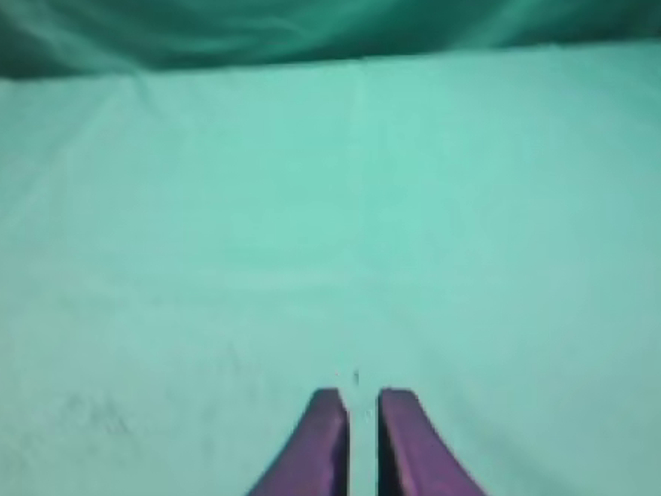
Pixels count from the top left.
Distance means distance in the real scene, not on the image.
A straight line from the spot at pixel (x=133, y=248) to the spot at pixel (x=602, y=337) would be 27 centimetres long.
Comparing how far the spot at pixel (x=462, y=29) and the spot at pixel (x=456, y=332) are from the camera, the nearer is the spot at pixel (x=456, y=332).
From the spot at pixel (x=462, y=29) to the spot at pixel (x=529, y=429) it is 50 centimetres.
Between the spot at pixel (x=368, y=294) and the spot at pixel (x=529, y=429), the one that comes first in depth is the spot at pixel (x=529, y=429).
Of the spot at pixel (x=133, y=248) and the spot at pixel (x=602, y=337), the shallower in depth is the spot at pixel (x=602, y=337).
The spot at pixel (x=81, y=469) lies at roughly 31 centimetres from the camera.
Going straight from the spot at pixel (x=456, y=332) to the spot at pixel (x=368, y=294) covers 6 centimetres.
